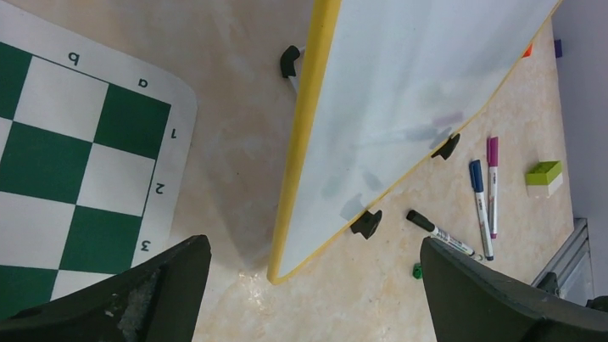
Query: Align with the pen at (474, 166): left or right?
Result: Right
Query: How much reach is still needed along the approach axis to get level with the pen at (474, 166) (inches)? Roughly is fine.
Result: Approx. 10 inches
